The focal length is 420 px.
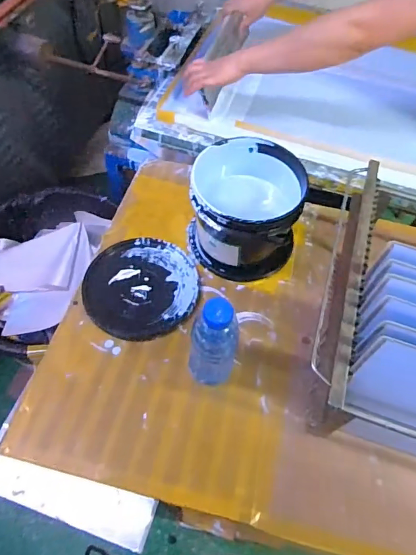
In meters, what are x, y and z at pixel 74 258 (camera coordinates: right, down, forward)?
(-0.351, -0.054, 1.121)

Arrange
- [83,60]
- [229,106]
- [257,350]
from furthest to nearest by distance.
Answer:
[83,60] → [229,106] → [257,350]

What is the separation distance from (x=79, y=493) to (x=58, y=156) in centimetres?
123.5

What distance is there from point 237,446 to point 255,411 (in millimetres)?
62

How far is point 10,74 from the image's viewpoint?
1291mm

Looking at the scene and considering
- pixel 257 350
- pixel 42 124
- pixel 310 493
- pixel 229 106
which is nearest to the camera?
pixel 310 493

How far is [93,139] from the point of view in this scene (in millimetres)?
1908

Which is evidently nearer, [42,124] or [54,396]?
[54,396]

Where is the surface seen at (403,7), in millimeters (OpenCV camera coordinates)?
(352, -486, 710)

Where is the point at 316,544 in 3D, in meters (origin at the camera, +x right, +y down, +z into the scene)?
(0.158, 0.382, 0.641)

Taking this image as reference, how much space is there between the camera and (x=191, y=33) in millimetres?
1165

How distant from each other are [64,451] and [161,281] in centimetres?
32.3

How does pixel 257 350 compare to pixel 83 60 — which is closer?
pixel 257 350

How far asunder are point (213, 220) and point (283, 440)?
0.371 metres

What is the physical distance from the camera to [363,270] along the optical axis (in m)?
0.568

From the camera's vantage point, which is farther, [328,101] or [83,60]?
[83,60]

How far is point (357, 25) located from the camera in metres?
0.738

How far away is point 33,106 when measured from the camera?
1430 mm

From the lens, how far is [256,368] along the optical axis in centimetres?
74.7

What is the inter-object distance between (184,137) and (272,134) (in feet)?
0.778

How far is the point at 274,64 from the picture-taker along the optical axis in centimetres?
85.6

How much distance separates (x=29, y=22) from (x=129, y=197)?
69.9 centimetres

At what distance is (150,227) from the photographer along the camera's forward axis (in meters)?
0.916
